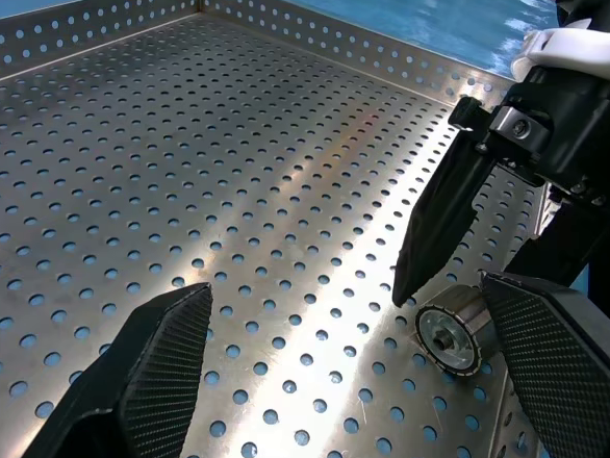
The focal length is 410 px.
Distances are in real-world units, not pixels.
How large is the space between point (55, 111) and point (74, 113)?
0.58 inches

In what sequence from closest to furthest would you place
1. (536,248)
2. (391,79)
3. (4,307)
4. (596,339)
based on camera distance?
(596,339), (536,248), (4,307), (391,79)

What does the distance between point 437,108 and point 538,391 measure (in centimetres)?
40.7

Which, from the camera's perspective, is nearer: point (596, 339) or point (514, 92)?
point (596, 339)

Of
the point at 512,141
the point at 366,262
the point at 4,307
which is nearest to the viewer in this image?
the point at 512,141

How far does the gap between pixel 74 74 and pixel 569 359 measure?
0.43 m

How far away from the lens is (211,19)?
0.49 meters

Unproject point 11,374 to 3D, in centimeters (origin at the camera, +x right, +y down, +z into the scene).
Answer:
(-14.0, 6.9, 19.0)

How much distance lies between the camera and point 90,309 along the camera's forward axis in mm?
220

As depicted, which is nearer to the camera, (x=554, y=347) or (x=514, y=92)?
(x=554, y=347)

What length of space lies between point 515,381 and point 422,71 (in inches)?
16.19

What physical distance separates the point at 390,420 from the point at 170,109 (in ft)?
0.98

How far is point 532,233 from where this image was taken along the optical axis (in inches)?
12.56

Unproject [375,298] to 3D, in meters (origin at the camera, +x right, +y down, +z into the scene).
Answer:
(0.044, 0.044, 0.253)

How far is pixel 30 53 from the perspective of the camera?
0.36 metres

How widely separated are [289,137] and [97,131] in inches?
6.09

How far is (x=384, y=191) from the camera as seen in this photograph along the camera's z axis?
32.8 centimetres

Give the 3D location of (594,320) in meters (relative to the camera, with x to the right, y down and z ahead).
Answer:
(0.051, 0.016, 0.069)

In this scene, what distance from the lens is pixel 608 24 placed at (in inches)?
5.31

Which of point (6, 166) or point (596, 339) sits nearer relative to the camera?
point (596, 339)

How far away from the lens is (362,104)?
0.42m

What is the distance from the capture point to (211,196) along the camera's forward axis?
11.50 inches

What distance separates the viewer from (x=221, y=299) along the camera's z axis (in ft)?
0.77
